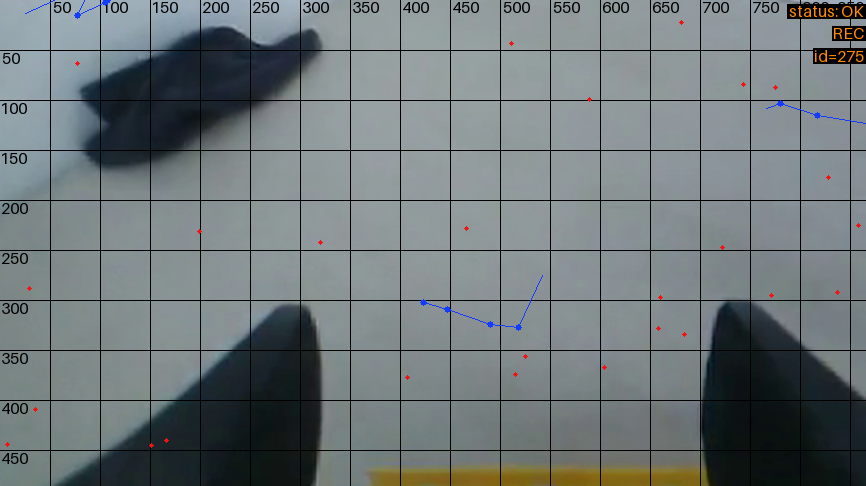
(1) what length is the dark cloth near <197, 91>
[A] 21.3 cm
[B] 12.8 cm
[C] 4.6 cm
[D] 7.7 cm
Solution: A
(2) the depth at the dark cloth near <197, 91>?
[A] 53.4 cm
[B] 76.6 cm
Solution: B
